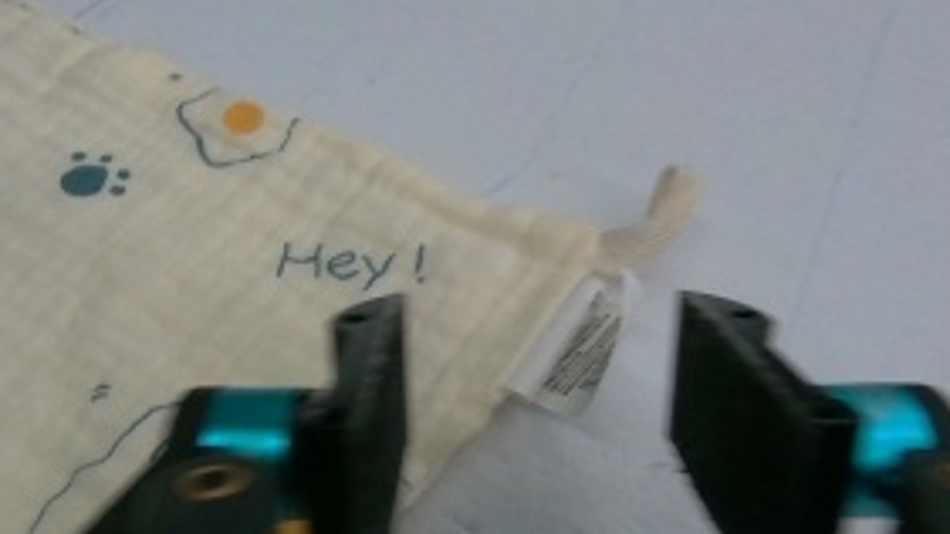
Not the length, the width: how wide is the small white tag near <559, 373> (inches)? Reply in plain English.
It measures about 0.5 in.
